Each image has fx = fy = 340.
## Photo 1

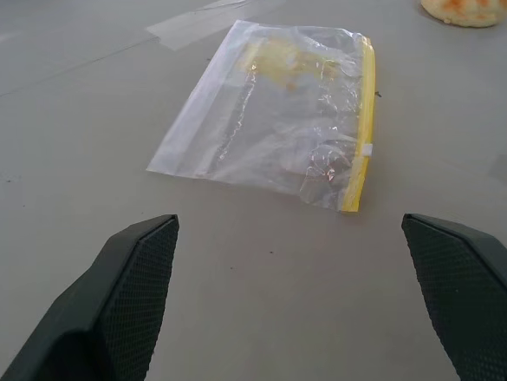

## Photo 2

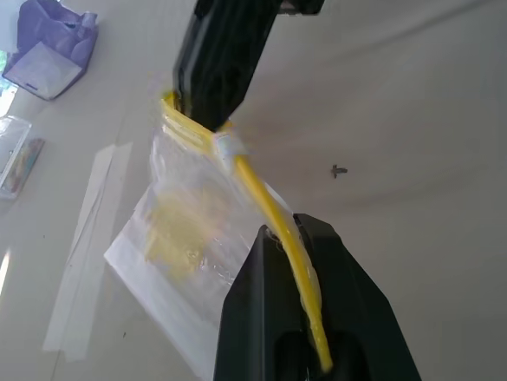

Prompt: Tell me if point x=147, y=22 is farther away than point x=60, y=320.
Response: Yes.

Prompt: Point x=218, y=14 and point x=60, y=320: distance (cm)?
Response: Somewhere around 24.7 cm.

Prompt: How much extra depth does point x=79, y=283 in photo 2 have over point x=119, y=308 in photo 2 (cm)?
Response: Point x=79, y=283 in photo 2 sits 4.3 cm further back.

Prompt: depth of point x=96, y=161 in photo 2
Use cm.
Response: Its depth is about 33.2 cm.

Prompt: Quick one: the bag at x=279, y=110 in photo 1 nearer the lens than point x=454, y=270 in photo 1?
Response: No.

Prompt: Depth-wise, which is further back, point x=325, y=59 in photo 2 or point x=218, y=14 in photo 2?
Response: point x=325, y=59 in photo 2

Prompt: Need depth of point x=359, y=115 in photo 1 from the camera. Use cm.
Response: 25.9 cm.

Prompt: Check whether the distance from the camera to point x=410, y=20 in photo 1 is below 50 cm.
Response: Yes.

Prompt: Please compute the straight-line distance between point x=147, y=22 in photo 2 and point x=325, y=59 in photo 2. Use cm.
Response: About 28.1 cm.

